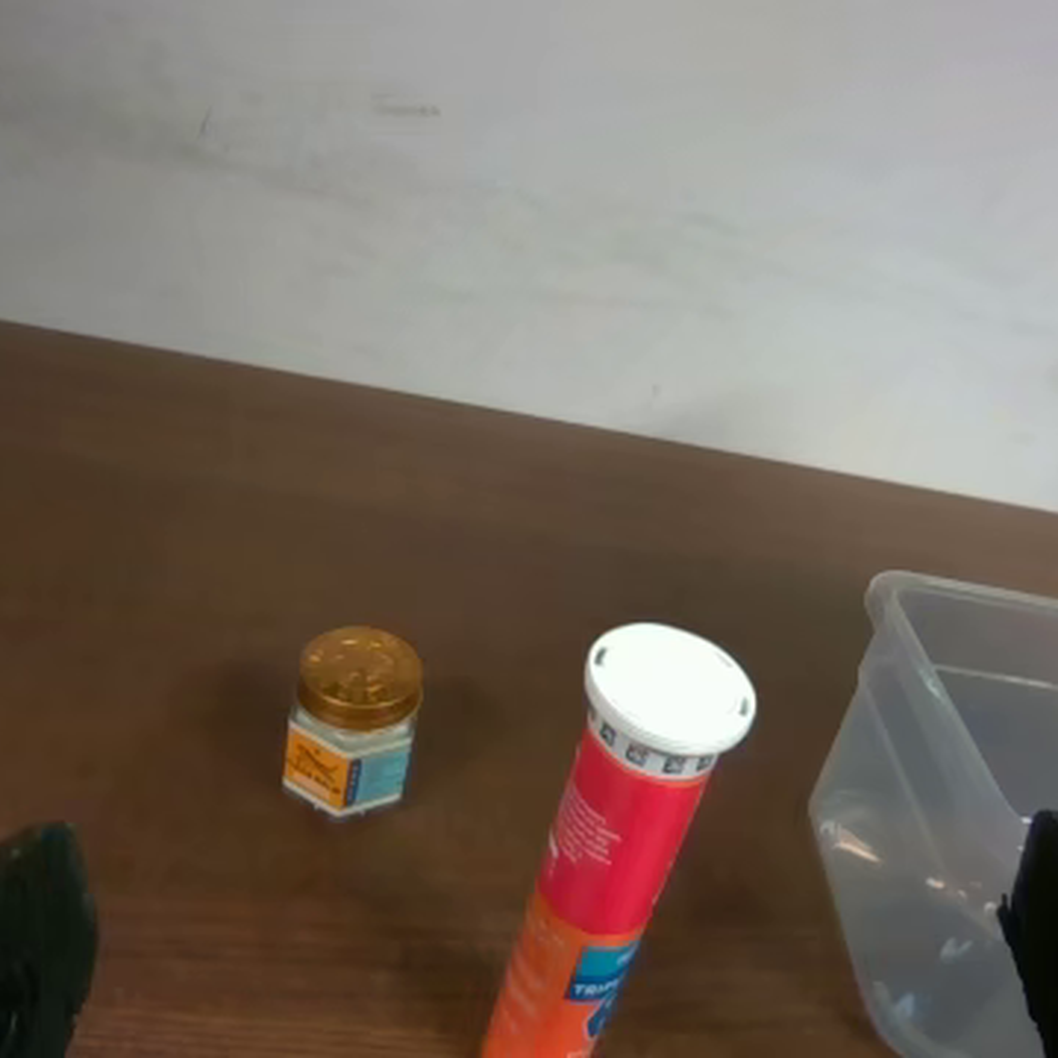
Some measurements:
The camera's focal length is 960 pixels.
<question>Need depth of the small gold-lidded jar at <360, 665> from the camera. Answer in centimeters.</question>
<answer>29.8</answer>
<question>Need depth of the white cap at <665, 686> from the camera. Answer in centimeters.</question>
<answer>18.0</answer>
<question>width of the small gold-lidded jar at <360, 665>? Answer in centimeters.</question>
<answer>3.8</answer>
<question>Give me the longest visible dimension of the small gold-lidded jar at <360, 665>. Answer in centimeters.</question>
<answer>6.1</answer>
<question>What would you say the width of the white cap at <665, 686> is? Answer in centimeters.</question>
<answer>3.2</answer>
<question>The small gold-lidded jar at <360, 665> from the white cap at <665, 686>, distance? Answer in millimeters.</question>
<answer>145</answer>
